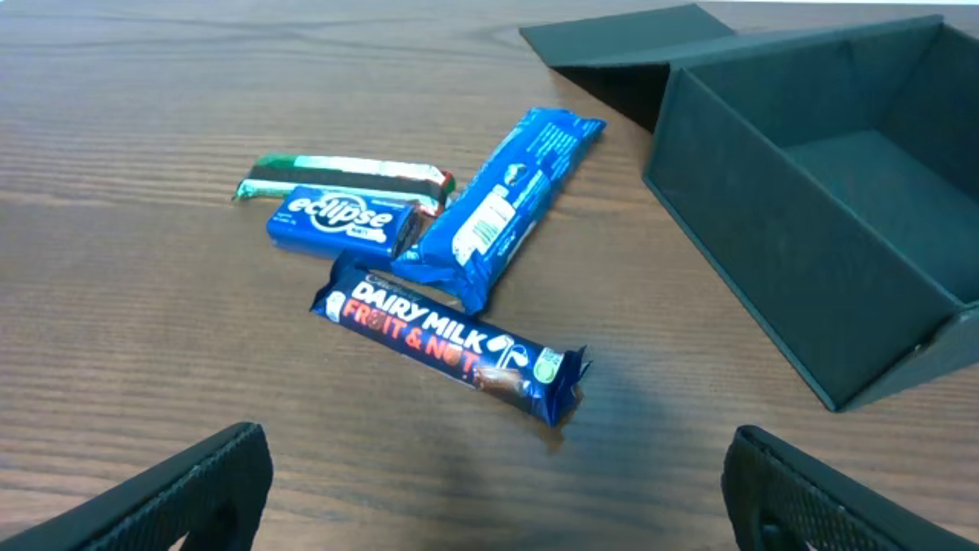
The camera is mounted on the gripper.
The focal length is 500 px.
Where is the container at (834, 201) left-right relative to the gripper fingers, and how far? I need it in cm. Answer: Right 14.1 centimetres.
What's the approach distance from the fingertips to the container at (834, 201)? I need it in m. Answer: Roughly 0.126 metres.
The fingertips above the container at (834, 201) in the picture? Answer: No.
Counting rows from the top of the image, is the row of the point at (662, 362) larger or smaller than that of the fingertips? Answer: Smaller.
